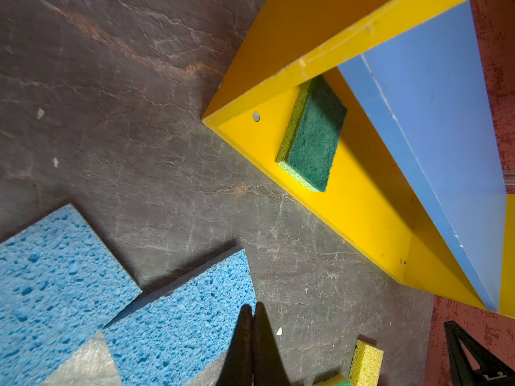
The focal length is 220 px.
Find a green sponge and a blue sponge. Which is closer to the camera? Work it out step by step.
Green sponge: at (305, 157), depth ≈ 24.0 cm
Blue sponge: at (32, 296), depth ≈ 12.5 cm
Depths: 12.5 < 24.0
Answer: blue sponge
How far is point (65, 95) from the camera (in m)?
0.144
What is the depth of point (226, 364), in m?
0.064
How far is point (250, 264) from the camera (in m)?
0.234
